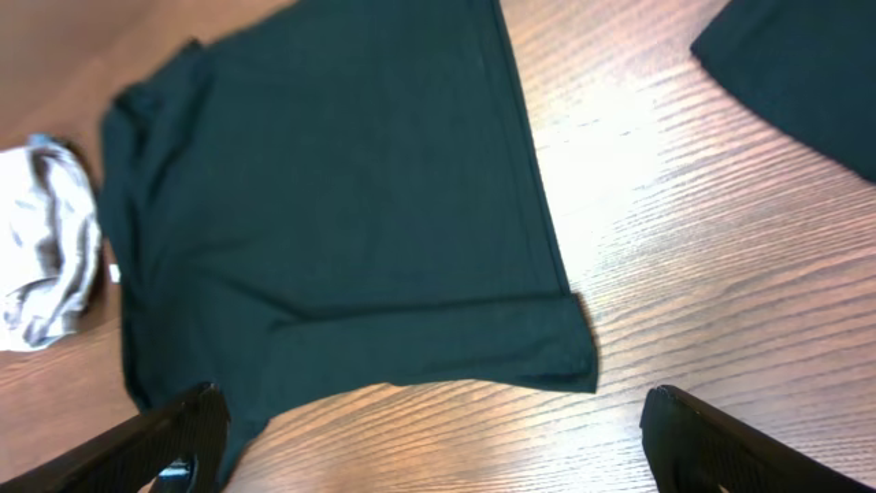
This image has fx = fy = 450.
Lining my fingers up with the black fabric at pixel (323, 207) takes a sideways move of 12.1 centimeters to the left.
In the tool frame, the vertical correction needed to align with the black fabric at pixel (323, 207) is 9.0 centimeters down.
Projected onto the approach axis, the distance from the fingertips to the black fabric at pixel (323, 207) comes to 37.8 centimeters.
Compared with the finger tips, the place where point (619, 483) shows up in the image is lower.
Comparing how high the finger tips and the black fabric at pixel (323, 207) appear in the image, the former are lower.
